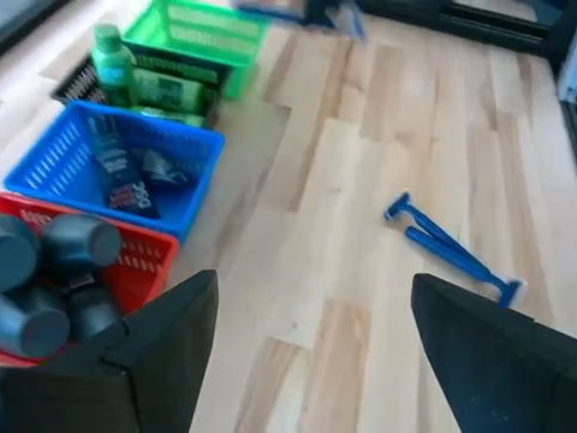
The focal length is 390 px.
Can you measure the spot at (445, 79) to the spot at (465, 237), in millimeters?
Best guess: 280 millimeters.

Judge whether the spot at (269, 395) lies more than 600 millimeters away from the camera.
no

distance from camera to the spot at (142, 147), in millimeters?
Roughly 381 millimeters from the viewpoint.

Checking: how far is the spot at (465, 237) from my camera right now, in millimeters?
Approximately 405 millimeters.

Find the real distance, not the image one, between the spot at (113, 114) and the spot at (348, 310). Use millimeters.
Somewhere around 278 millimeters.

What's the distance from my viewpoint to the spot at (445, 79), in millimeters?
Roughly 571 millimeters.

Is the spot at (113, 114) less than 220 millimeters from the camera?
no

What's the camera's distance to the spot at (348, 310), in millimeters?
340 millimeters, roughly.

